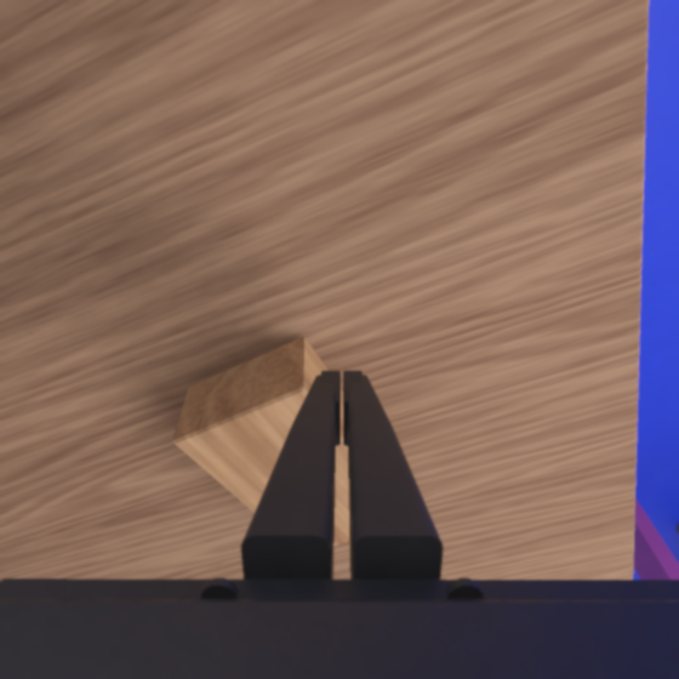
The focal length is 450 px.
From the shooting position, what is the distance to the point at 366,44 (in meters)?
0.133

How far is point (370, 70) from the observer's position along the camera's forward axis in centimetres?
13.7

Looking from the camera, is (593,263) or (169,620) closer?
(169,620)

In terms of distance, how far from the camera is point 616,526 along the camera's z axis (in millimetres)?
309

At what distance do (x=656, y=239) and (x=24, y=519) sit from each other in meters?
1.293

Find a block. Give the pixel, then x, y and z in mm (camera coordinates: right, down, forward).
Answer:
(256, 423), at (-33, 34, 179)

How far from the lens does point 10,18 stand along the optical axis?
12.5 centimetres

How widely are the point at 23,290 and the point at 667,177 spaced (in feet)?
3.993

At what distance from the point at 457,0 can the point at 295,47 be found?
4.8 cm

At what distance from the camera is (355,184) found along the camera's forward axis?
0.158 m

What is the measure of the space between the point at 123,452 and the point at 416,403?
6.14 inches

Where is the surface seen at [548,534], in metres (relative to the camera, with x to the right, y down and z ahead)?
(0.145, 0.135, 0.310)

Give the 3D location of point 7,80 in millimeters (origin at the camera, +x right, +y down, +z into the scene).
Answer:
(-99, -77, 134)

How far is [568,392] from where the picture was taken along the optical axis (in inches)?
8.90

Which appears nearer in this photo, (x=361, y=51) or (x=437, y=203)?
(x=361, y=51)

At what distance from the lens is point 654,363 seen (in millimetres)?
1320

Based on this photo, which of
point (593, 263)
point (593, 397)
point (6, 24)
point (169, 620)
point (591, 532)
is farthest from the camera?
point (591, 532)

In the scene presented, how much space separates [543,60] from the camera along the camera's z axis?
13.8 cm
